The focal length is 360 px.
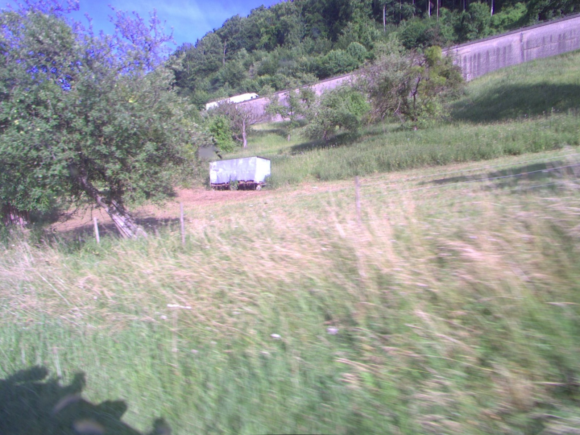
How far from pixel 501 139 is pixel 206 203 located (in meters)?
19.6

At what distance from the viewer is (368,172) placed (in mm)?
25575

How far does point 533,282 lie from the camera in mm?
3516

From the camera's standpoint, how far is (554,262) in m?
3.65

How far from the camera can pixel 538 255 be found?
3342 millimetres

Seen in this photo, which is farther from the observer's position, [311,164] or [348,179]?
[311,164]

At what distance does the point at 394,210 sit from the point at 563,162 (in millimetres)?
8124

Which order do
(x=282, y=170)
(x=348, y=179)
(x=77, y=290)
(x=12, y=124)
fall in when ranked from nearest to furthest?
(x=77, y=290) < (x=12, y=124) < (x=348, y=179) < (x=282, y=170)

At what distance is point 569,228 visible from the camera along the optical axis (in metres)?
4.22

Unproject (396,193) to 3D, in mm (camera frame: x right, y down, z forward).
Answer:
(4554, -980, 15179)

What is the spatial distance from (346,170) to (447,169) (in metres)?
8.12

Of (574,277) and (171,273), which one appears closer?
(574,277)

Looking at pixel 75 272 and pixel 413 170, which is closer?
pixel 75 272

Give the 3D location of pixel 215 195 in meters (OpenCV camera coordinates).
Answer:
(-5.66, -1.59, 27.23)

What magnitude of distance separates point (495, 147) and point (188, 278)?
22.7m

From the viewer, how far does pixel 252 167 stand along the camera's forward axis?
28.2 meters

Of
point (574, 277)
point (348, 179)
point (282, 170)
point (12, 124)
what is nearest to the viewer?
point (574, 277)

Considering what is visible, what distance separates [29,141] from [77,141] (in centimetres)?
104

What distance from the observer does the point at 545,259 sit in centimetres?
372

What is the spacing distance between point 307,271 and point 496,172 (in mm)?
14174

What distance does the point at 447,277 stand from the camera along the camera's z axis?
3480mm

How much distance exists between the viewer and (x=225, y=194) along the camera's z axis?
89.4ft

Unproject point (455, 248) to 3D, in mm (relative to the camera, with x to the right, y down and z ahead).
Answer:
(1755, 312, 3759)
